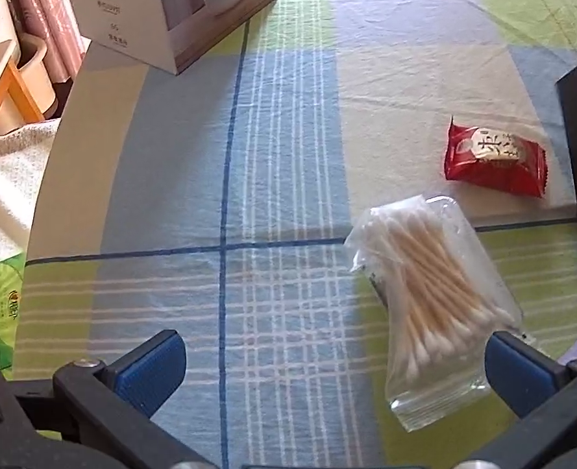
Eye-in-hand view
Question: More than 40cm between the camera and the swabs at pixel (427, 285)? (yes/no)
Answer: No

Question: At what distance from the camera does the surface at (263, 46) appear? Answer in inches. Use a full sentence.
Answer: The z-distance from the camera to the surface at (263, 46) is 14.5in.

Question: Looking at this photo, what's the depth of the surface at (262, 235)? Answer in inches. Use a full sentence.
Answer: The camera sees the surface at (262, 235) at a depth of 10.8in.

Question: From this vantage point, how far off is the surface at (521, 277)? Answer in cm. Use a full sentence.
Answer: The depth of the surface at (521, 277) is 25.0cm.

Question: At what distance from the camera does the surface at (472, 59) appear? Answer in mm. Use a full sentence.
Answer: The camera is separated from the surface at (472, 59) by 350mm.

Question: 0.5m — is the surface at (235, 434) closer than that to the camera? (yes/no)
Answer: Yes

